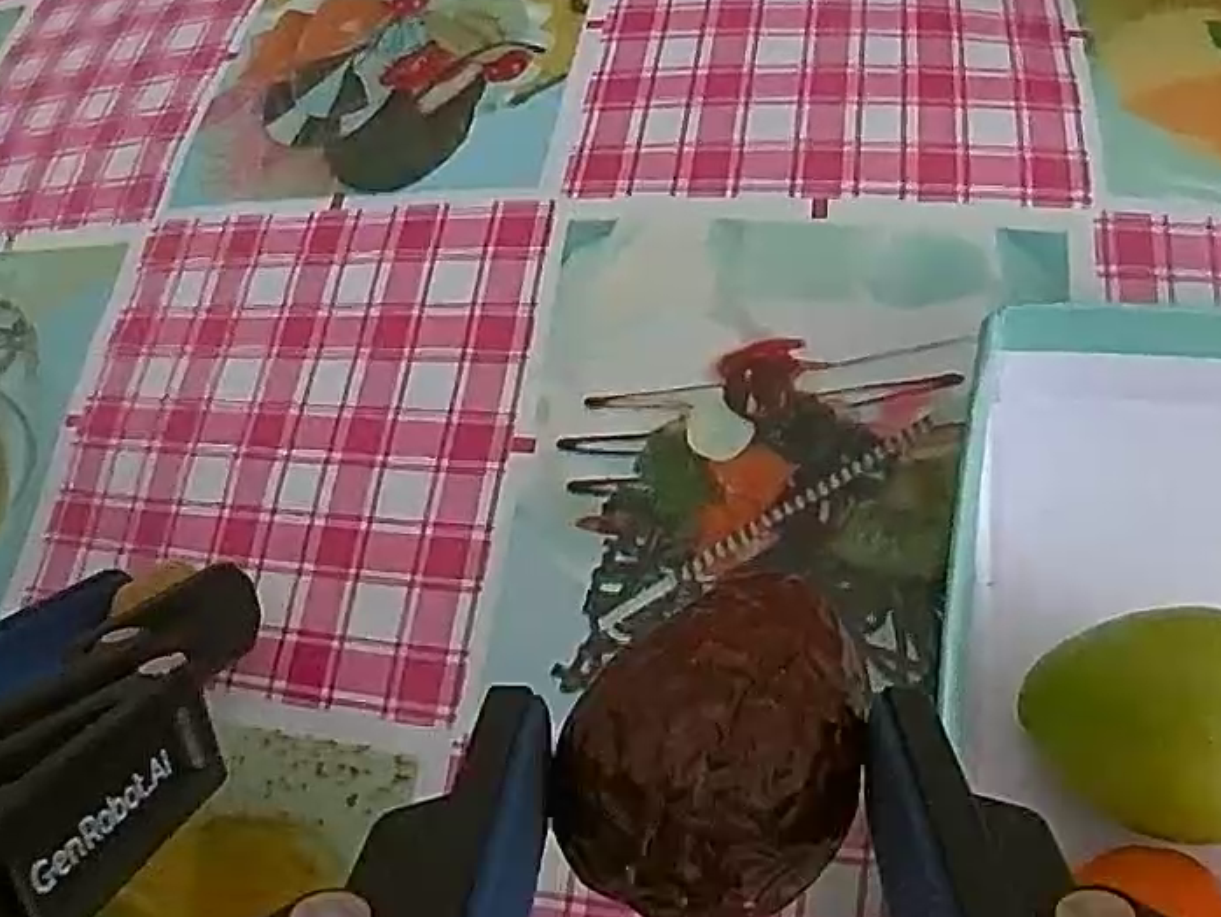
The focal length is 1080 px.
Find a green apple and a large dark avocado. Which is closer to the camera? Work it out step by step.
Green apple: pixel (1183, 720), depth ~ 14.9 cm
Large dark avocado: pixel (705, 774), depth ~ 11.2 cm
Comparison: 11.2 < 14.9
Closer to the camera: large dark avocado
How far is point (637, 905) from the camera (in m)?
0.112
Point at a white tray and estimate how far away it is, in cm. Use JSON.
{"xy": [1143, 450], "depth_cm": 20.1}
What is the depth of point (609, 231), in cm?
24.6
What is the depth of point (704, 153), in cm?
25.1
